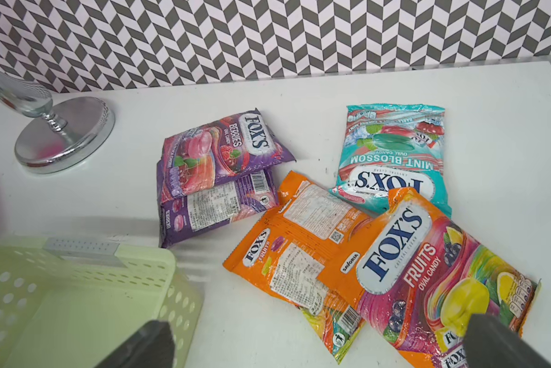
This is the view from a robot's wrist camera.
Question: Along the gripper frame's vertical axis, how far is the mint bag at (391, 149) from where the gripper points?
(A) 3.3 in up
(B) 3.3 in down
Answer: B

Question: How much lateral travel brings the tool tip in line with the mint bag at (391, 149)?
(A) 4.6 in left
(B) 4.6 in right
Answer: B

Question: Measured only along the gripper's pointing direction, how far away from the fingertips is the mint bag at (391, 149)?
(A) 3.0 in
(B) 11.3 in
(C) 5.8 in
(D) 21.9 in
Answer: B

